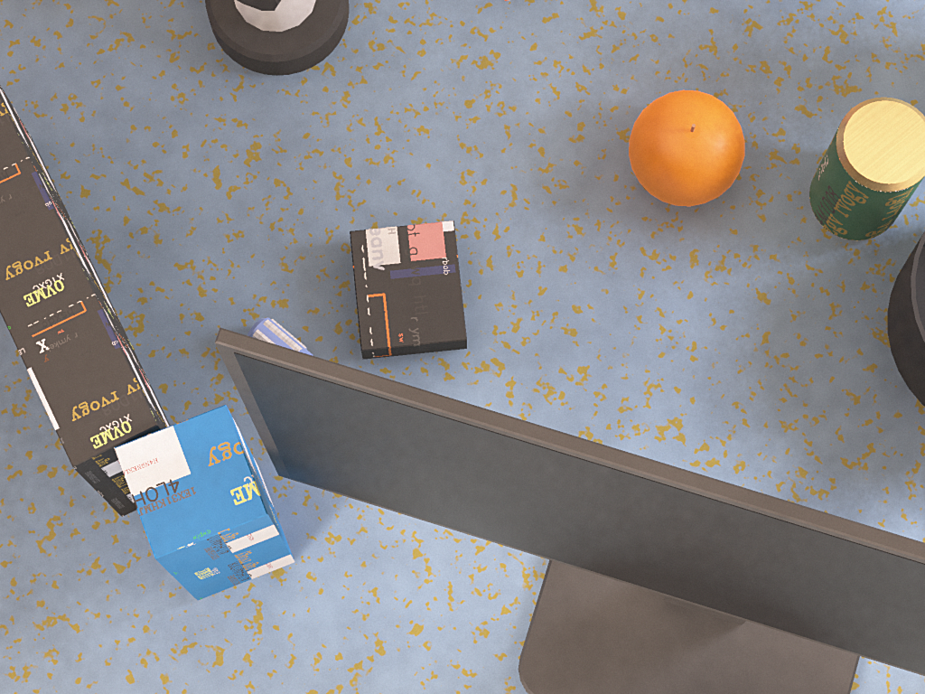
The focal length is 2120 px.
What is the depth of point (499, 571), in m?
1.460
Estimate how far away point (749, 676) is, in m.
1.433
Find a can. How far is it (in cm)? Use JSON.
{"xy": [870, 169], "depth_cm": 140.0}
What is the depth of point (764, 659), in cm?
143.5
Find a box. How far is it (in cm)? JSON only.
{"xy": [408, 290], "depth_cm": 148.0}
